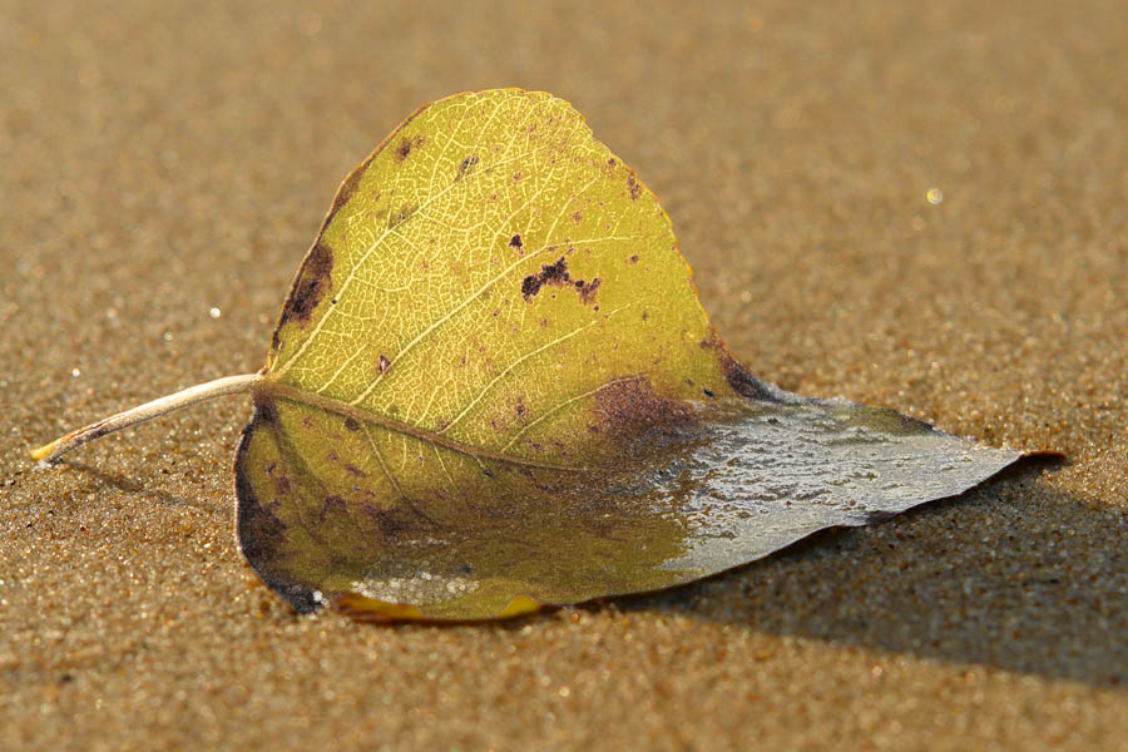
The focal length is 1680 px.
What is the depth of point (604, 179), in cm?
13.9
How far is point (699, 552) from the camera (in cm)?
13.3
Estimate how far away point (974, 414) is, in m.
0.162
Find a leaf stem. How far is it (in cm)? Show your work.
Position in the image: (147, 414)
Edge pixels: (31, 456), (260, 374)
Apparent size = √((260 - 31)² + (456 - 374)²) = 243 px
Real size ≈ 2.0 cm
Distance = focal length × real size / apparent size = 1680 × 2.0 / 243 = 13.8 cm
